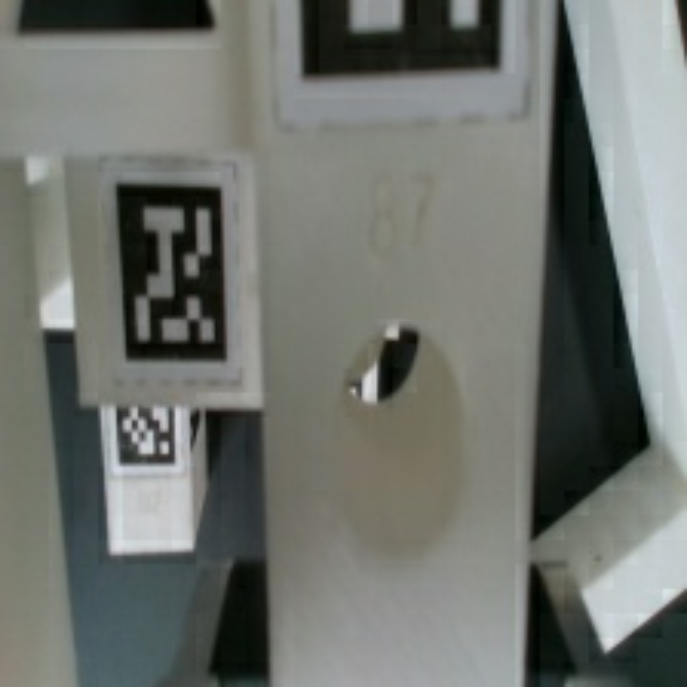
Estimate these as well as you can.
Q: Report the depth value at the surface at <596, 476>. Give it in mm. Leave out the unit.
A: 217
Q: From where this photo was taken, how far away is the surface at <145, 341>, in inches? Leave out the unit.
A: 3.8
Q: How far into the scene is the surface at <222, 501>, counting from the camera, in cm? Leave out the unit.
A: 21.1
